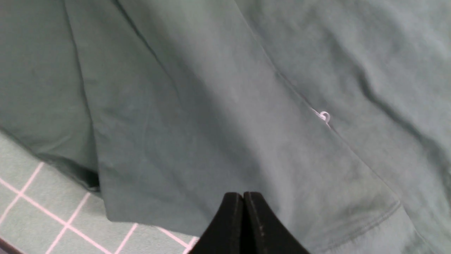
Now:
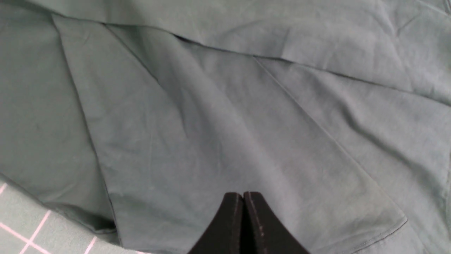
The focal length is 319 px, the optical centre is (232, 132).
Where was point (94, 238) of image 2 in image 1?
[87, 194]
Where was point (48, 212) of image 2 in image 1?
[41, 164]
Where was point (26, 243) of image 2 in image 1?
[17, 195]
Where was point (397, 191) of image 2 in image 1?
[405, 165]
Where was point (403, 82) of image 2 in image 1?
[426, 50]
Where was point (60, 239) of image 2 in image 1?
[54, 192]
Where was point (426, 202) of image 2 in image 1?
[433, 178]
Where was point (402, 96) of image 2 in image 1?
[424, 66]
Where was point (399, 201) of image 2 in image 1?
[406, 175]
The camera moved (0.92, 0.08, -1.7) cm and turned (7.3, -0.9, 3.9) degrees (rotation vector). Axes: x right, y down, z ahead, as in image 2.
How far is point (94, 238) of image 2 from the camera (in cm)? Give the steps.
In image 1: (87, 194)
Lens distortion: small
Corrected for the turn = (87, 194) rotated by (-7.3, 0.9, -3.9) degrees = (94, 247)
Disparity in y = 247 - 238 = 9 px, too small to triangulate
Depth by eye ≈ 27.9 cm
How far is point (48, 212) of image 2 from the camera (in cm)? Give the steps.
In image 1: (41, 164)
Lens distortion: small
Corrected for the turn = (41, 164) rotated by (-7.3, 0.9, -3.9) degrees = (47, 218)
Disparity in y = 218 - 212 = 6 px, too small to triangulate
Depth by eye ≈ 28.2 cm
